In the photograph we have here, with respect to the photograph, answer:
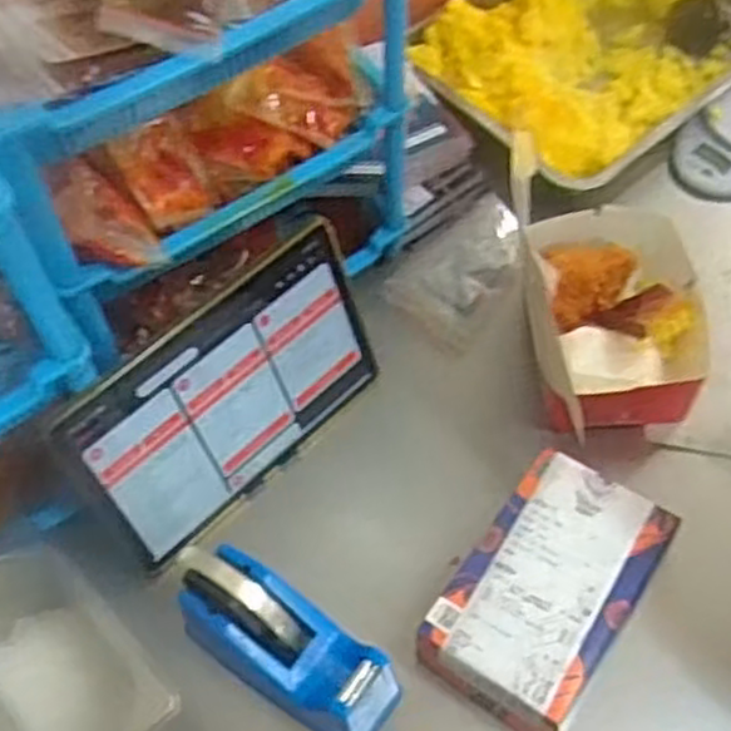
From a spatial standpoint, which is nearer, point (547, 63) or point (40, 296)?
point (40, 296)

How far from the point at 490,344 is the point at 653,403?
15.4cm

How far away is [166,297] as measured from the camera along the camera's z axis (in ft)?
2.708

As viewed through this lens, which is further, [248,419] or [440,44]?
[440,44]

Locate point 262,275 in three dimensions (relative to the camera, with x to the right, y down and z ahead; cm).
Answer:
(-7.4, -6.5, 67.3)

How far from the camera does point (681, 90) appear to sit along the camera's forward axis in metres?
0.956

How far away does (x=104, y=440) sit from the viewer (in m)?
0.634

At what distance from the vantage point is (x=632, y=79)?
0.974 m

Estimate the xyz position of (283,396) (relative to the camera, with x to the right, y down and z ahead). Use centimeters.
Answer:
(-6.4, 2.5, 72.5)

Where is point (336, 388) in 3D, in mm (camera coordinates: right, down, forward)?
(-24, 19, 764)

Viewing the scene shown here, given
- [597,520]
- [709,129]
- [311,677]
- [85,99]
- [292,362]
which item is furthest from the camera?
[709,129]

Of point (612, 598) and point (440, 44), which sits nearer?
point (612, 598)

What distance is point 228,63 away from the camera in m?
0.574

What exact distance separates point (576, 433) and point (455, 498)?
0.429ft

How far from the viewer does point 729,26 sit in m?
1.023

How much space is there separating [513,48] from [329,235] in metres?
0.389

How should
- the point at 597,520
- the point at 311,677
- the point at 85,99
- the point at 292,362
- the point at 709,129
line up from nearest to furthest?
the point at 85,99, the point at 311,677, the point at 597,520, the point at 292,362, the point at 709,129

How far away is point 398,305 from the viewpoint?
829 millimetres

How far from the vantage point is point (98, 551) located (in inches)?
26.18

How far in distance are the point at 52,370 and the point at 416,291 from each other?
0.359 m

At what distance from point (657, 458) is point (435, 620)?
24.2cm

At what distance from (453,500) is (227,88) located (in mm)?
364

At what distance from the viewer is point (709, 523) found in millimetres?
700
